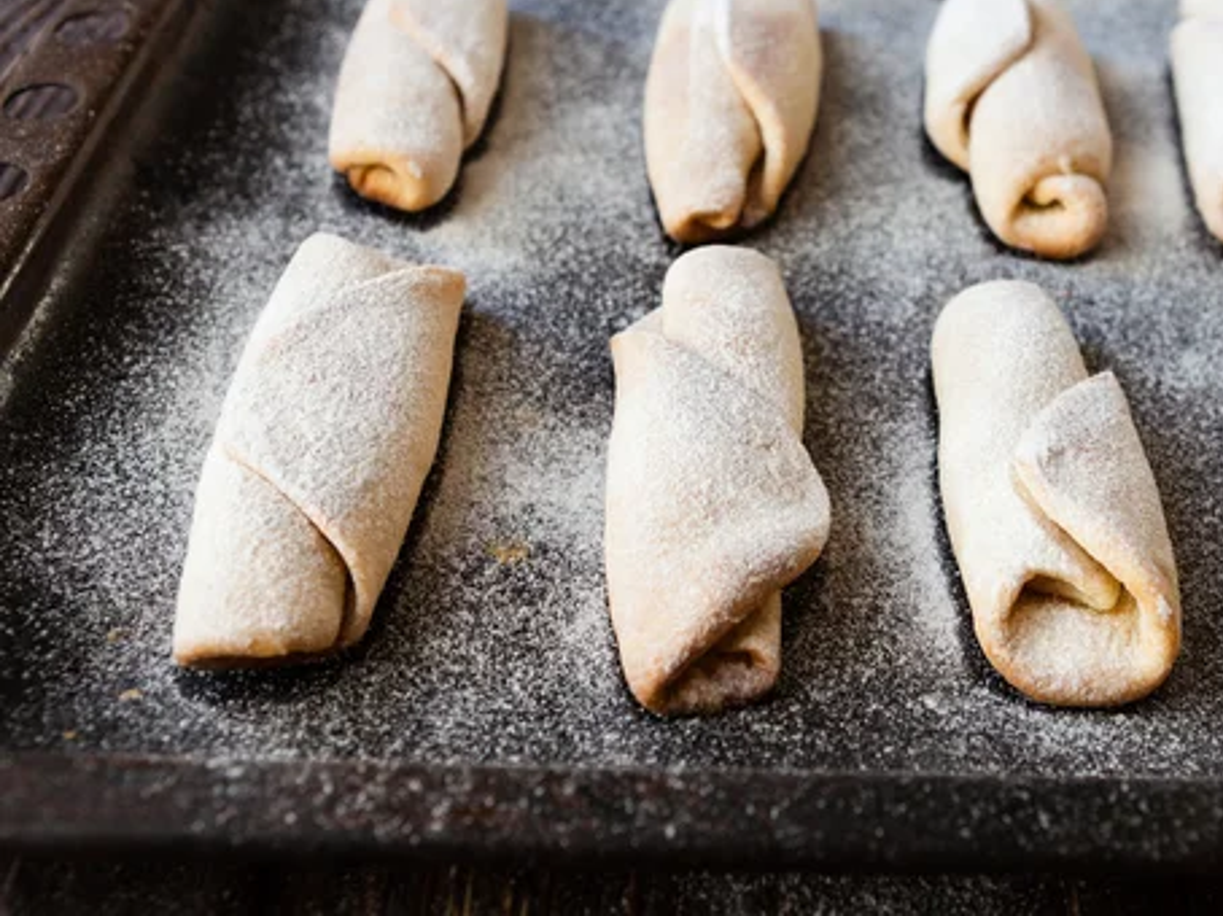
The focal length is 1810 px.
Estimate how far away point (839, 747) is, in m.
0.327
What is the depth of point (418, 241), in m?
0.410
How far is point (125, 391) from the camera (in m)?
0.370
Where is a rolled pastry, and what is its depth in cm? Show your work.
Position in the image: (709, 483)
Edge pixels: (693, 709), (725, 246)
Apparent span = sqrt((725 - 693)^2 + (709 - 246)^2) = 464 px
True span: about 8.8 cm
Distance from the camera = focal length * true span / apparent span = 1810 * 8.8 / 464 = 34.3 cm
